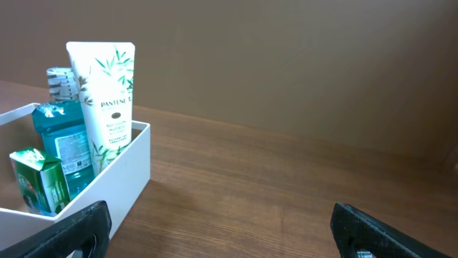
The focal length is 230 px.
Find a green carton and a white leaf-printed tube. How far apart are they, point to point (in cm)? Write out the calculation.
Green carton: at (37, 167), depth ~ 24.1 cm
White leaf-printed tube: at (101, 59), depth ~ 26.1 cm
Gap in the image plane ~ 13.1 cm
Depth gap = 26.1 - 24.1 = 2.0 cm
Total distance = sqrt(gap in the image plane**2 + depth gap**2) = sqrt(13.1**2 + 2.0**2) = 13.3 cm
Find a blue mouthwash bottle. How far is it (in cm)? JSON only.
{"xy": [58, 115], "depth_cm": 27.4}
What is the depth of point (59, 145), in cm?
28.5
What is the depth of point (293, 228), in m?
0.336
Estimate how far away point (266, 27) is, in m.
0.525
